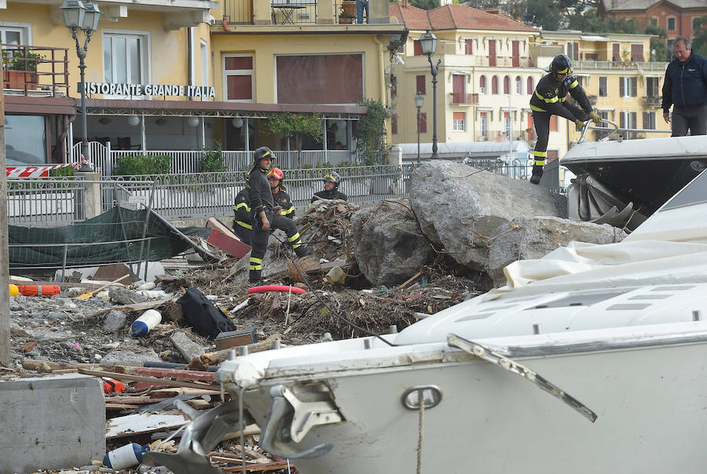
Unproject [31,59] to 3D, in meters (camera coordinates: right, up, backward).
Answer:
(-8.69, 4.79, -48.01)

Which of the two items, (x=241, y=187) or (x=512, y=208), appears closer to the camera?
(x=512, y=208)

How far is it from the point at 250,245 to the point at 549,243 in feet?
36.9

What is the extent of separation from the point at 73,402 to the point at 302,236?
49.0 feet

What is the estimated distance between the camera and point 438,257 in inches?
763

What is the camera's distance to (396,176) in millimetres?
44950

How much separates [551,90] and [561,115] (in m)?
0.84

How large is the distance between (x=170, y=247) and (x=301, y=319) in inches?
352

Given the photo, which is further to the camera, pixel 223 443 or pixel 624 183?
pixel 624 183

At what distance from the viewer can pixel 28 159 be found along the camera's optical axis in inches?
1957

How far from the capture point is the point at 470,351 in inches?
259

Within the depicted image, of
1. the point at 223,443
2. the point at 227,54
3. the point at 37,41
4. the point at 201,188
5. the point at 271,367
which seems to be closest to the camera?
the point at 271,367

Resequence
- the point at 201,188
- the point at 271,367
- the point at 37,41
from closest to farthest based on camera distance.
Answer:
the point at 271,367 → the point at 201,188 → the point at 37,41

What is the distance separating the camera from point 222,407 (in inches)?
288

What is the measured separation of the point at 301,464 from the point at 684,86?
14.6 m

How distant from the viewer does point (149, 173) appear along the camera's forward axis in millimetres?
51279

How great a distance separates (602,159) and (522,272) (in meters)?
9.07

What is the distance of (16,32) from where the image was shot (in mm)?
51662

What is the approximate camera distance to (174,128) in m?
61.0

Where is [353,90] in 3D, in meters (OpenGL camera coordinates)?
(-0.01, 5.40, -65.70)

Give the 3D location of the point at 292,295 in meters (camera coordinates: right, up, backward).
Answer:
(-0.65, -0.62, -19.02)

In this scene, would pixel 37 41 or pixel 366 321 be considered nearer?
pixel 366 321

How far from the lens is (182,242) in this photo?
2655cm
